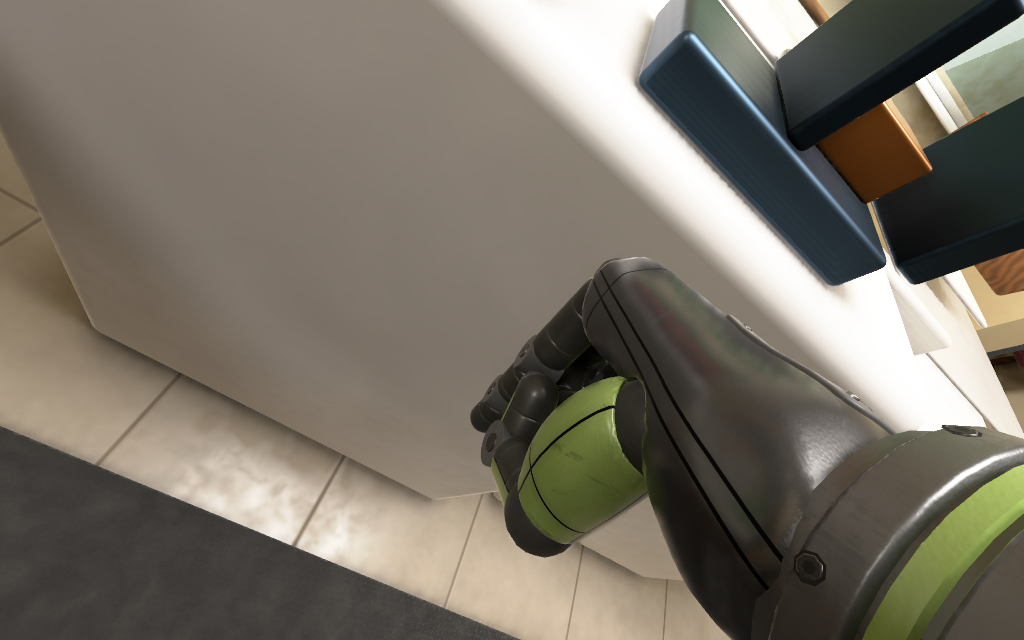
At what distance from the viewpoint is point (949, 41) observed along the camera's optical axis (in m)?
0.187

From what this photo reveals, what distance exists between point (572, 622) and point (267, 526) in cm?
79.5

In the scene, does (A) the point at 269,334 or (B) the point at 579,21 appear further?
(A) the point at 269,334

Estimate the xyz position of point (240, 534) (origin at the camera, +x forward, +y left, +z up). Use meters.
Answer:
(0.784, 0.500, -0.395)

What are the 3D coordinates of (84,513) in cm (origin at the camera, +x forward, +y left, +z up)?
(68.4, 68.8, -31.1)

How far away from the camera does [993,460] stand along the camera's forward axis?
0.175 feet

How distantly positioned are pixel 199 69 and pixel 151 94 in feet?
0.202

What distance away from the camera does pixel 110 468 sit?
2.410 ft

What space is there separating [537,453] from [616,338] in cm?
3.6

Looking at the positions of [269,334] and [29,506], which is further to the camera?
[29,506]

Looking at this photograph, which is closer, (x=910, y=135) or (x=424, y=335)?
(x=910, y=135)

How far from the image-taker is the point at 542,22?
0.686ft

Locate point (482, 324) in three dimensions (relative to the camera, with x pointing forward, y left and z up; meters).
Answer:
(0.395, 0.027, -0.004)

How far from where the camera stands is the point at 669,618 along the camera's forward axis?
4.247ft

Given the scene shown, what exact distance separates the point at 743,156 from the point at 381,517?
3.212ft

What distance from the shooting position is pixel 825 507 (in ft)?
0.197

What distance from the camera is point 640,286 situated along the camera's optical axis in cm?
11.7

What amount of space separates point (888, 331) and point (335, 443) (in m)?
0.885

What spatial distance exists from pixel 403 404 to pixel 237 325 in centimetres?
24.1

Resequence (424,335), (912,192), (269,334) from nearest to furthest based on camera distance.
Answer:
(912,192) → (424,335) → (269,334)

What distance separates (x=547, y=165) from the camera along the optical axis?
9.90 inches

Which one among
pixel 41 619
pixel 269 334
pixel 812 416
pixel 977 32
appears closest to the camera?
pixel 812 416

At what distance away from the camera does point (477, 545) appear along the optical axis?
1.045m
